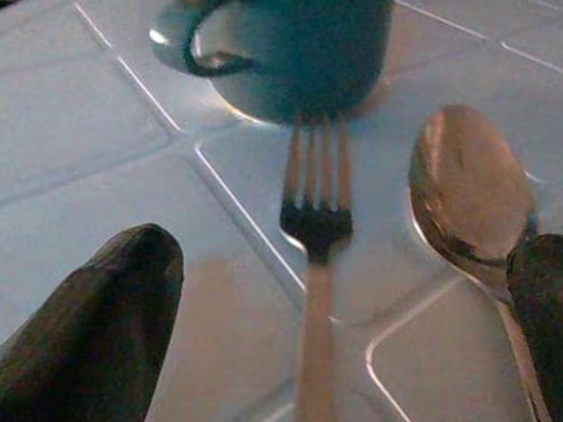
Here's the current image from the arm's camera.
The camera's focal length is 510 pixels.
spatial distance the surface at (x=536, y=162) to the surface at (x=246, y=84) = 0.112 m.
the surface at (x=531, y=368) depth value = 0.111 m.
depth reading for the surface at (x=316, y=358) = 0.112 m.
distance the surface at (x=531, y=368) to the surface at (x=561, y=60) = 0.223 m.
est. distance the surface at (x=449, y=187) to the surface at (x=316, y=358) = 0.075 m.
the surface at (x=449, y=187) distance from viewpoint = 0.156 m.
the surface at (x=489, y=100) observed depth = 0.227 m.
